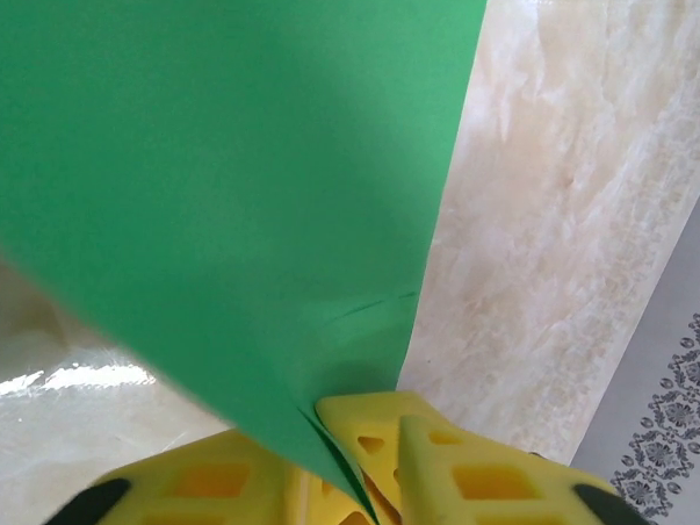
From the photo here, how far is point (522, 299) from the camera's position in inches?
10.07

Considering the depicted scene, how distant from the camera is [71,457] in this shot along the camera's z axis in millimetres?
103

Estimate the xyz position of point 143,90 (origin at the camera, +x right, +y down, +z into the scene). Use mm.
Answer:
(-38, -32, 84)

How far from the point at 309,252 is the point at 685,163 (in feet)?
1.402

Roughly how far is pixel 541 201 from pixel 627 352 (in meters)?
0.521

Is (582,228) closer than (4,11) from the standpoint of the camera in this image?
No

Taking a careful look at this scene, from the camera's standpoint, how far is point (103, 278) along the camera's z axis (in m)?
0.093

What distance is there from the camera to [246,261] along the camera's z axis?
11.4cm

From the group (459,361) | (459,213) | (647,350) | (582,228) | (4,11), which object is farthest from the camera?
(647,350)

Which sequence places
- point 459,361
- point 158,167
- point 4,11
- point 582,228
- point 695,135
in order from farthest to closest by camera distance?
1. point 695,135
2. point 582,228
3. point 459,361
4. point 158,167
5. point 4,11

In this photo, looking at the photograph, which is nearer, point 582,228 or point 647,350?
point 582,228

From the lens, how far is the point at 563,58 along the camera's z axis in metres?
0.192

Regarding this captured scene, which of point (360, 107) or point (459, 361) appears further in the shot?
point (459, 361)

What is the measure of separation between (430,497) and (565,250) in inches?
9.76

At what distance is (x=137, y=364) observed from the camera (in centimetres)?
10.7

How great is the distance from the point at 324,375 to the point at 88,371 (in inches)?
2.74

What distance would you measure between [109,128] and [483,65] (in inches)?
4.84

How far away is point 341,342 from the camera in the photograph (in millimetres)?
149

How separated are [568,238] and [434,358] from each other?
0.412 feet

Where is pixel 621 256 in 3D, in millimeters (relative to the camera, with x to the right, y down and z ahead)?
(220, -5, 368)

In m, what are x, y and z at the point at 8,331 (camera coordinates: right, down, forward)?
(-0.065, 0.013, 0.086)

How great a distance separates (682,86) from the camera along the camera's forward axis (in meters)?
0.320

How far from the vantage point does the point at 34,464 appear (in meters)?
0.098
